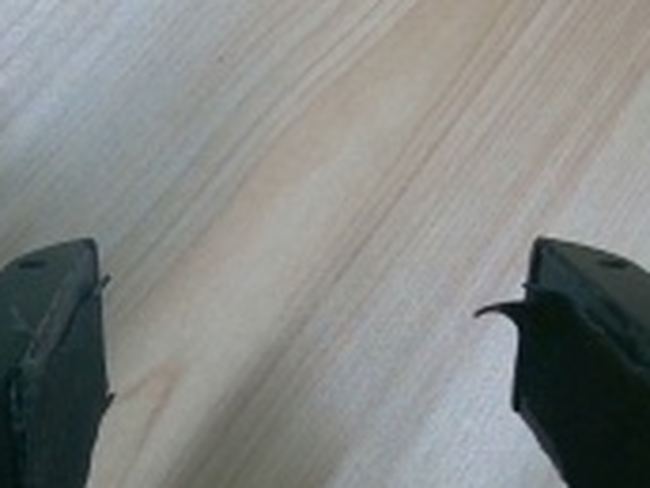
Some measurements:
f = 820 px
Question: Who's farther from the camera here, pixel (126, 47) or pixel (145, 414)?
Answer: Pixel (126, 47)

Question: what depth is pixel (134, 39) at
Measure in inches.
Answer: 6 inches

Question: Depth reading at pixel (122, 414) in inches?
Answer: 5 inches

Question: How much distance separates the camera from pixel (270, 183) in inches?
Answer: 6 inches

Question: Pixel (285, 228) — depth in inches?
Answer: 6 inches

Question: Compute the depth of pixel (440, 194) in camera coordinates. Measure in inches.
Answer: 7 inches

